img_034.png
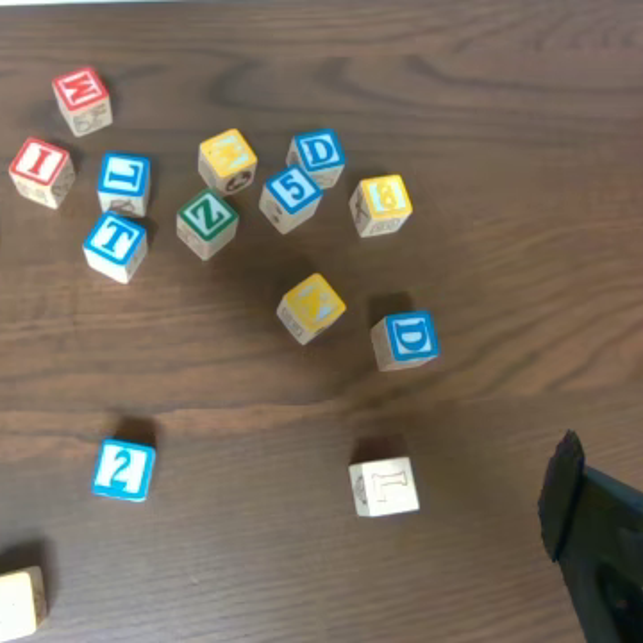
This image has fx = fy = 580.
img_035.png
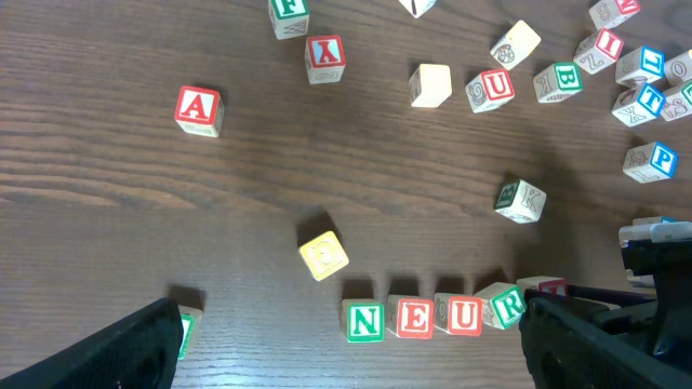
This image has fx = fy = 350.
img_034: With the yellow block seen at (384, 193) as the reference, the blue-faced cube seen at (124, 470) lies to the left in the picture.
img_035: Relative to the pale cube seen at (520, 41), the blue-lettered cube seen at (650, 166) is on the right in the image.
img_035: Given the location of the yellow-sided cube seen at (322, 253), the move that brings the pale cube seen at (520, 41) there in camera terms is 19.2 cm left, 20.0 cm down and 6.9 cm back.
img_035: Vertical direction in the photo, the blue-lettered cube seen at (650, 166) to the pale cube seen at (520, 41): up.
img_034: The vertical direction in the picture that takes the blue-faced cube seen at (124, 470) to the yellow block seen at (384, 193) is up.
